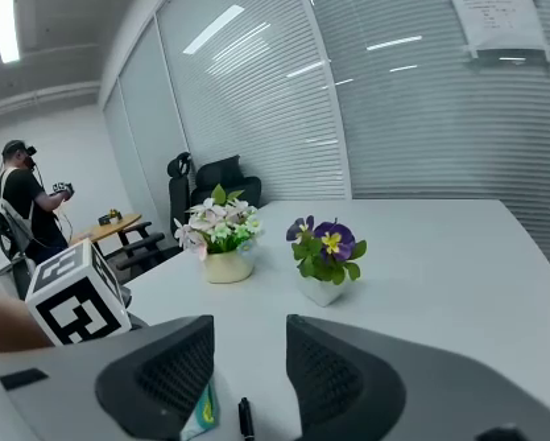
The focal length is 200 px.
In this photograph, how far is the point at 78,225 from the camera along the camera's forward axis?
2.165 metres

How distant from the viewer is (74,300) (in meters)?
0.098

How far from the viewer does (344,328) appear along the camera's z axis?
0.293 feet

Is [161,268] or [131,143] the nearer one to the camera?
[161,268]

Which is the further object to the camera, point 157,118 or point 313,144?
point 157,118

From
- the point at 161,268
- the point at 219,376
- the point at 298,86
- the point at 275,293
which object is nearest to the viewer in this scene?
the point at 219,376

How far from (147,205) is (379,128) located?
2.562 meters

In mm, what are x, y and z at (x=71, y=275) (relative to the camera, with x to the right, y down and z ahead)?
(-144, 41, 97)

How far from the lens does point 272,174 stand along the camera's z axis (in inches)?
40.82

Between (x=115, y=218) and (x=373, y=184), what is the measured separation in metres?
2.123

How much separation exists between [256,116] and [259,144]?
0.144 meters

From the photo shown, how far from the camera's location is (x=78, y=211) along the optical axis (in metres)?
2.157

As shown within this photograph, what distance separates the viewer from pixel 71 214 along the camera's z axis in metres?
2.088

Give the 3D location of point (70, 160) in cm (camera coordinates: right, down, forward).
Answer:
(-302.4, -91.8, 200.6)

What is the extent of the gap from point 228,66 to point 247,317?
117.6 cm

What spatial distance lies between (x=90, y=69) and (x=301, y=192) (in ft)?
12.007

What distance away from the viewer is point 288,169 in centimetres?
97.7

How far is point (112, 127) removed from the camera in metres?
2.139

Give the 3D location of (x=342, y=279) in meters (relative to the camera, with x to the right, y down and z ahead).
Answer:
(0.100, 0.086, 0.288)

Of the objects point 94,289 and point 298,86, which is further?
point 298,86

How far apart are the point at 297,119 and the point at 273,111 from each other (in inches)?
5.27

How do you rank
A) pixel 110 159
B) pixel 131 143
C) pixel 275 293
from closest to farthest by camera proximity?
pixel 275 293, pixel 131 143, pixel 110 159

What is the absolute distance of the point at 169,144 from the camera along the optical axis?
1469 mm
